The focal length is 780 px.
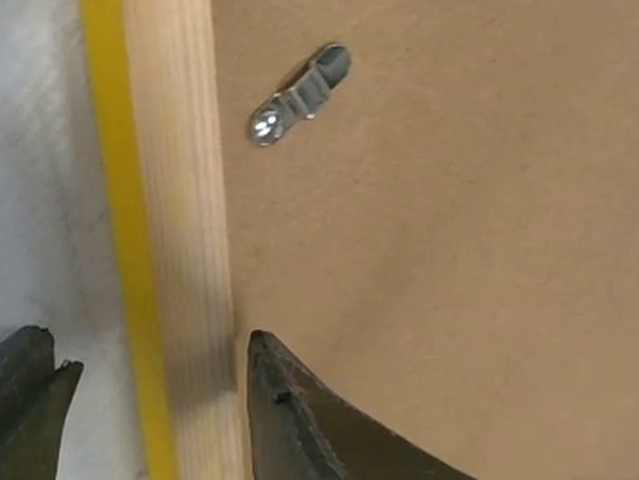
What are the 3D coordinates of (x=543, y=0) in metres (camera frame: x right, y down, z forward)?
(0.045, -0.050, 0.173)

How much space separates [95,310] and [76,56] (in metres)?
0.050

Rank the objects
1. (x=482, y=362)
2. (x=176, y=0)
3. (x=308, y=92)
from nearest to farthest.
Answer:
(x=176, y=0)
(x=308, y=92)
(x=482, y=362)

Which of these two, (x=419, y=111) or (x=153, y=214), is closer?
(x=153, y=214)

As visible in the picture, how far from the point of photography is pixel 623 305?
235 mm

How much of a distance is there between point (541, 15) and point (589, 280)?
0.258 feet

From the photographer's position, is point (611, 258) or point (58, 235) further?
point (611, 258)

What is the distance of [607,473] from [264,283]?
166mm

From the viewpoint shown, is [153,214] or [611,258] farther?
[611,258]

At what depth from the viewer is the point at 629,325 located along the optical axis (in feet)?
0.789

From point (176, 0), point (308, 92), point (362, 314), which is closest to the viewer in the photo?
point (176, 0)

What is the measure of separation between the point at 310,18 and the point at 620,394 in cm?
16.9

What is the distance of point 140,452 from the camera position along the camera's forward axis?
0.168m

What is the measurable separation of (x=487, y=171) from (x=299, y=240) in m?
0.050

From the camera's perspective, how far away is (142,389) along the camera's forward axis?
0.158m

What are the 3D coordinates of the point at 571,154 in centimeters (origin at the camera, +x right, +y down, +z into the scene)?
(5.8, -2.0, 19.7)

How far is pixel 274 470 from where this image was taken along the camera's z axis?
0.333 feet

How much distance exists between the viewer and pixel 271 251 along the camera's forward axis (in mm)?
156

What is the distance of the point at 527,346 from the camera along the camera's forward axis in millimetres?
217

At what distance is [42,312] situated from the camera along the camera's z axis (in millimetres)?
141

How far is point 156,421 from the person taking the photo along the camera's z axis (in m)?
0.160

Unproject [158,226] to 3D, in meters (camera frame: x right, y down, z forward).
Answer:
(-0.029, -0.002, 0.137)

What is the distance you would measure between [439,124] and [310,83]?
36 millimetres
